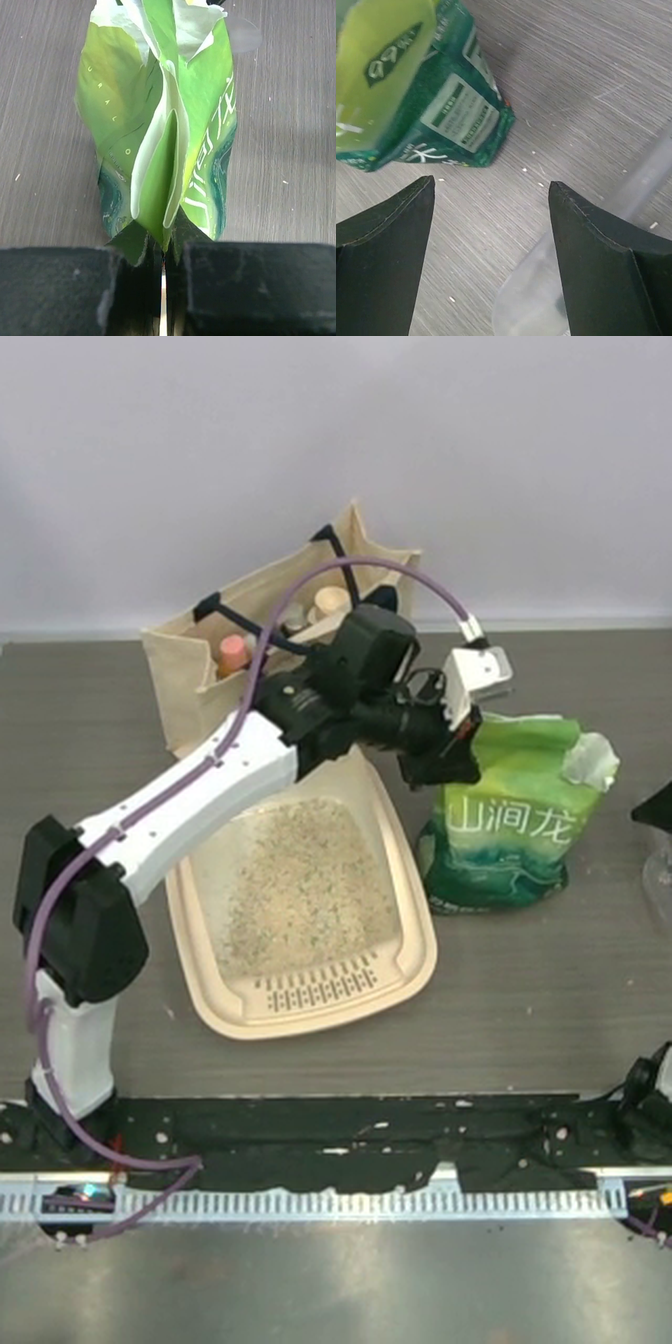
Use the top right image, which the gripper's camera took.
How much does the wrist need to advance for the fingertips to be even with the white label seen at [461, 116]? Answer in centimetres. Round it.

9 centimetres

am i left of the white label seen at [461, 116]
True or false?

false

